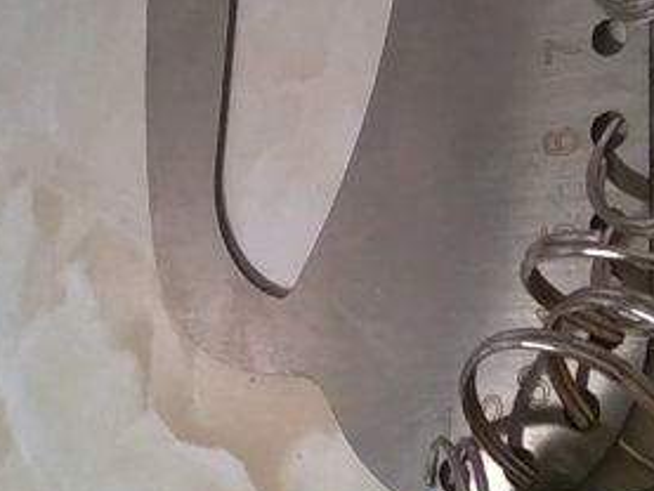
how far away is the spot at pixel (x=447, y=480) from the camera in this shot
104 mm
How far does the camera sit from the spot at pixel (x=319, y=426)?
118 mm
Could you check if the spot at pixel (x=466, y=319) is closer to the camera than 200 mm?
yes
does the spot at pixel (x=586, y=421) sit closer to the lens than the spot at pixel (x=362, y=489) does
yes
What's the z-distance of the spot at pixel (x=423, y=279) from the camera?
109 mm
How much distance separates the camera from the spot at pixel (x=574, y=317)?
93 mm
